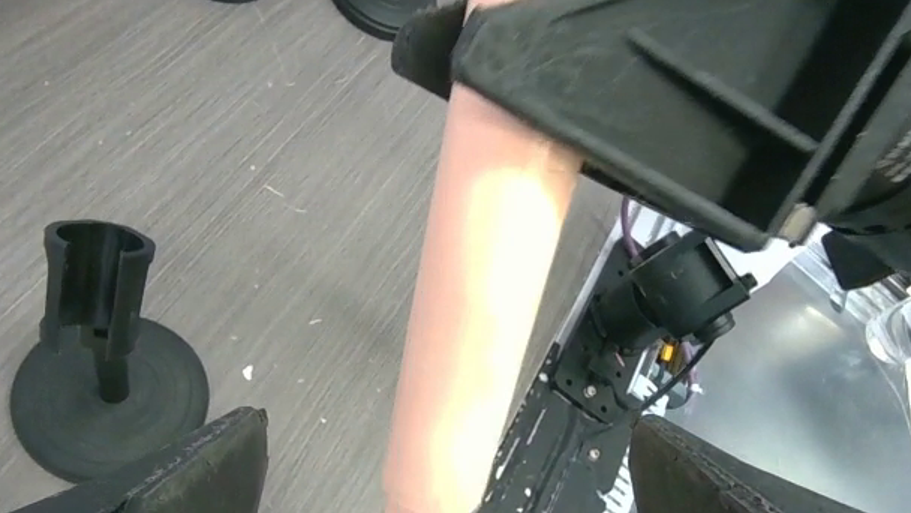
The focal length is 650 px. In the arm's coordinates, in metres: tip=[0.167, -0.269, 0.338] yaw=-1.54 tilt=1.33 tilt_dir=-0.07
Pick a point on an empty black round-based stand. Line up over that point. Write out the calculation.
Empty black round-based stand: pixel (104, 372)
Spot straight below the gripper: (406, 449)
Offset right in the picture: about -0.099 m
Offset up in the picture: about 0.086 m
Picture right, in the arm's axes = (cos(yaw), sin(yaw)) = (cos(-1.54), sin(-1.54)) = (0.031, -1.000)
Picture up, in the arm's axes = (-sin(yaw), cos(yaw)) = (1.000, 0.031)
Move = offset right * picture right + offset up * picture up = -0.099 * (0.031, -1.000) + 0.086 * (1.000, 0.031) = (0.083, 0.102) m
New position = tip + move = (0.167, -0.269) + (0.083, 0.102) = (0.250, -0.167) m
Distance to move = sqrt(0.083^2 + 0.102^2) = 0.132 m
Lined up before moving (within 0.02 m)? 0.132 >= 0.02, so no
